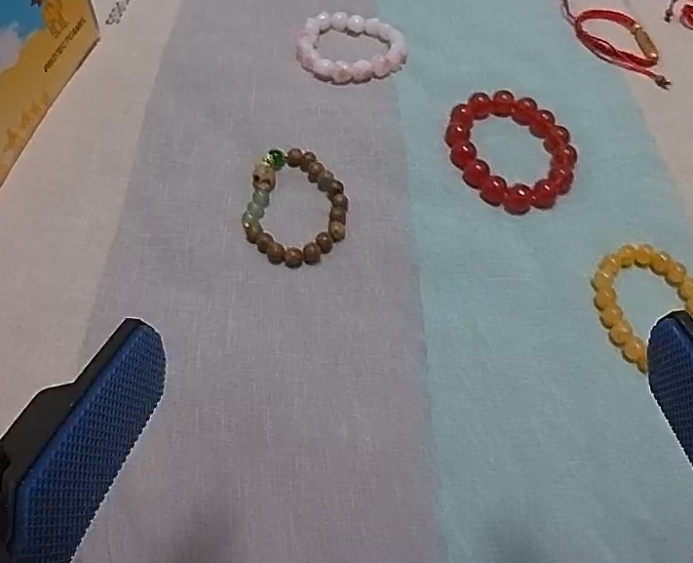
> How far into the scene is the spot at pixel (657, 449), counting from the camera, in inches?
I'd estimate 8.6 inches.
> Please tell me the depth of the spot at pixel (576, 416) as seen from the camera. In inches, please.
Estimated at 9.1 inches.
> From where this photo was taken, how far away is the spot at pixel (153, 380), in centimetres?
Around 11.5 centimetres.
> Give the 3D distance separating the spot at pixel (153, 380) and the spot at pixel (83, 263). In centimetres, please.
My estimate is 18.3 centimetres.
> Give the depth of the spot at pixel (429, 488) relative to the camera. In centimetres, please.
22.0 centimetres from the camera.
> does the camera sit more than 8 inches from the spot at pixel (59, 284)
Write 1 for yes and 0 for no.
1
